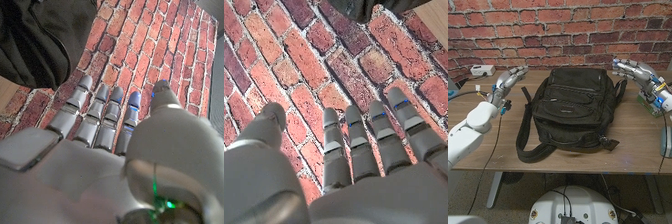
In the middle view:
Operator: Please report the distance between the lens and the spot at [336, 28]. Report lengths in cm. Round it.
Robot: 57 cm
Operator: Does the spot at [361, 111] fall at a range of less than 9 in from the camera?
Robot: no
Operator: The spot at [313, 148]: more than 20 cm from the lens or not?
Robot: yes
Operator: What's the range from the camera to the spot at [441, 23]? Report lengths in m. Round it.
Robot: 0.43 m
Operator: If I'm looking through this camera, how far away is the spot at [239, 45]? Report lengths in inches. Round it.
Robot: 27 in
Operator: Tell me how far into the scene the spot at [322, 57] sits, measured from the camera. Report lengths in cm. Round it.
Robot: 57 cm
